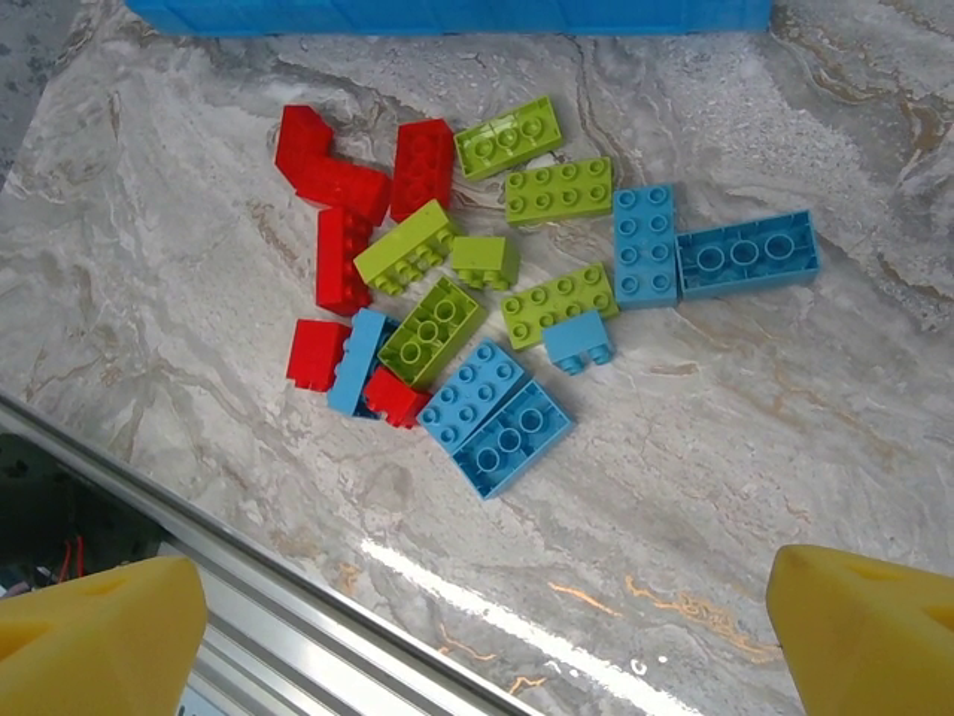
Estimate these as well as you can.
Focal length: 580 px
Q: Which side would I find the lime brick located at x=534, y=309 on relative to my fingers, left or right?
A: right
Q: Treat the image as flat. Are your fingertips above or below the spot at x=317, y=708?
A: above
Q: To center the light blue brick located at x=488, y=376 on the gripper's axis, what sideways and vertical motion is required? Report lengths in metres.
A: right 0.005 m / down 0.077 m
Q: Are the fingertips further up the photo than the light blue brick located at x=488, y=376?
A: no
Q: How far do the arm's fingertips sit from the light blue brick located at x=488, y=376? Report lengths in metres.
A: around 0.237 m
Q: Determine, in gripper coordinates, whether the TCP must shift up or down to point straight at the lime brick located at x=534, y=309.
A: down
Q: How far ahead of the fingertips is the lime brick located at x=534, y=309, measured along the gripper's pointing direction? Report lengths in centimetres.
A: around 24.5 cm
